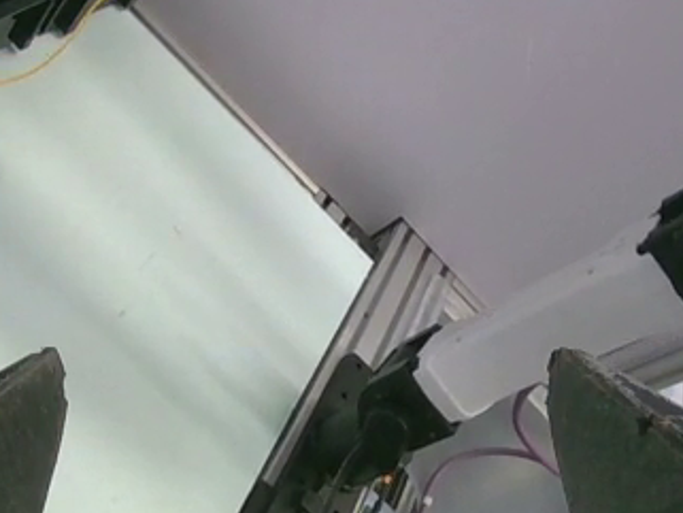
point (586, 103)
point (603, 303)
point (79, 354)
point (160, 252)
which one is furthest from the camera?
point (586, 103)

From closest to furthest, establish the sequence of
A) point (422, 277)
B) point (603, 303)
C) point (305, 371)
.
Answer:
point (603, 303)
point (305, 371)
point (422, 277)

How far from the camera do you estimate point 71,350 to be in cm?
59.0

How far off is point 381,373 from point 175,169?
10.83 inches

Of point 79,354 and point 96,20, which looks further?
point 96,20

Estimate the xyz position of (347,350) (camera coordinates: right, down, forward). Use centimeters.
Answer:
(0.5, 8.8, 78.2)

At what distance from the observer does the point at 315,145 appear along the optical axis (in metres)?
0.905

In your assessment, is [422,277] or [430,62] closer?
[430,62]

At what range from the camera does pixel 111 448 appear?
576 mm

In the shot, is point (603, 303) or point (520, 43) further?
point (520, 43)

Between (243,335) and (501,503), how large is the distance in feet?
1.060

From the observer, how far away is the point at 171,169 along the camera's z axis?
0.740 m

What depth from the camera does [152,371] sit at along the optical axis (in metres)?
0.627

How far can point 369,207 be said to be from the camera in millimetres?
933

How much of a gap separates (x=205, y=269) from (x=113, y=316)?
10.8 cm

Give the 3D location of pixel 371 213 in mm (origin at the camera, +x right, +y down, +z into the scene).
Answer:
(33, -48, 939)

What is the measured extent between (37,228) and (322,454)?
28.6 centimetres

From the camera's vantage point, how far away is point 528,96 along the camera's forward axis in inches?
31.52

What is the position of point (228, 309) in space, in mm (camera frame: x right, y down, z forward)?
(-97, 45, 709)

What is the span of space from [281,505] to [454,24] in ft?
1.505

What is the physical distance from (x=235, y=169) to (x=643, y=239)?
0.430 m

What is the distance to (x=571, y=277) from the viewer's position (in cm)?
51.7

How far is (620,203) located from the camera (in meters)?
0.835
